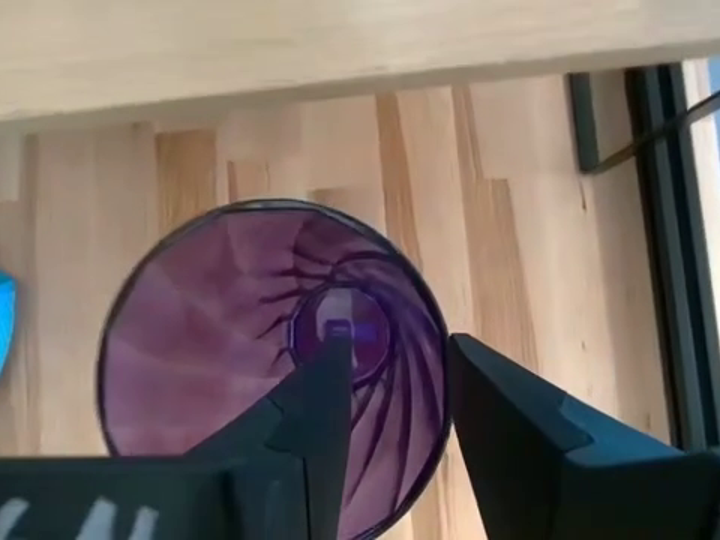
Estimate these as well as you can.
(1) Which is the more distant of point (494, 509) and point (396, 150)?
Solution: Point (396, 150).
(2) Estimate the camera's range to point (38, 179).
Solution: 11.7 inches.
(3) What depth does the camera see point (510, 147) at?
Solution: 10.8 inches.
